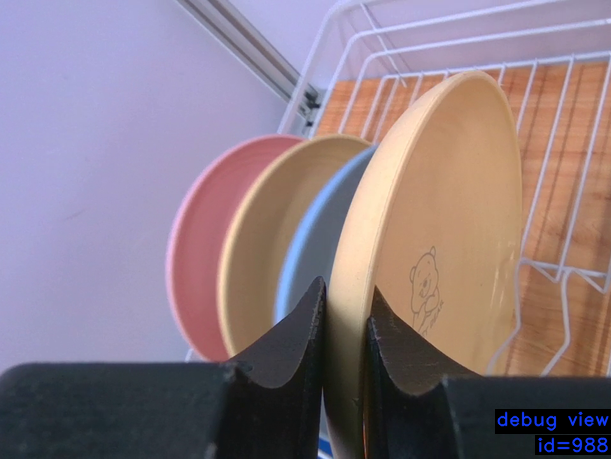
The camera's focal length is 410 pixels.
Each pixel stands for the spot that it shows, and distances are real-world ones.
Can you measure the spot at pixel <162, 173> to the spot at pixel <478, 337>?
~0.40 m
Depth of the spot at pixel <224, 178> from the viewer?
~0.32 m
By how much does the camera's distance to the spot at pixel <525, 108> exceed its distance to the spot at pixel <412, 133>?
~0.25 m
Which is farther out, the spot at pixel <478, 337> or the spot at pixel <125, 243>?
the spot at pixel <125, 243>
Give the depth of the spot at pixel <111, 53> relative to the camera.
~0.44 m
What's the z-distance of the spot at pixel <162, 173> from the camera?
~0.50 m
